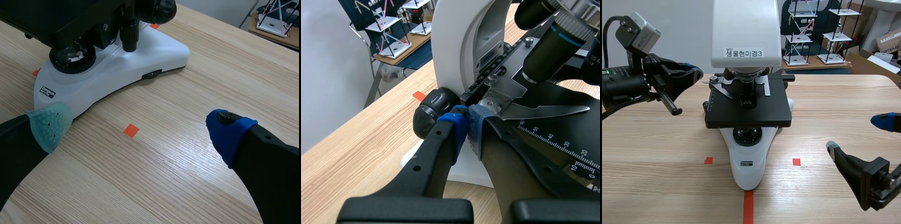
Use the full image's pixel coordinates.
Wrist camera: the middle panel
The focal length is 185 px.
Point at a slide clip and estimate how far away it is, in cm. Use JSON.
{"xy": [534, 111], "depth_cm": 12.9}
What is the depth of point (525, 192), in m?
0.072
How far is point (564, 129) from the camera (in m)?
0.118
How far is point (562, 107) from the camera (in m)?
0.128
